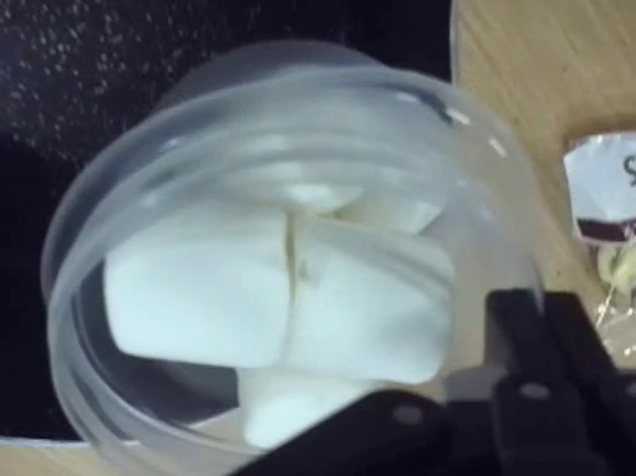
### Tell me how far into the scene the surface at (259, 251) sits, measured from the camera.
0.167 m

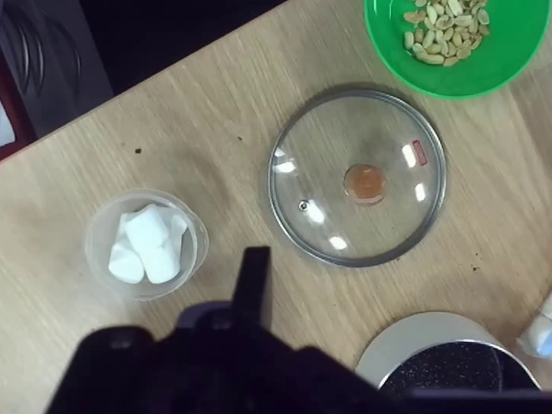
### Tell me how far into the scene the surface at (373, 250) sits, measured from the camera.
0.542 m

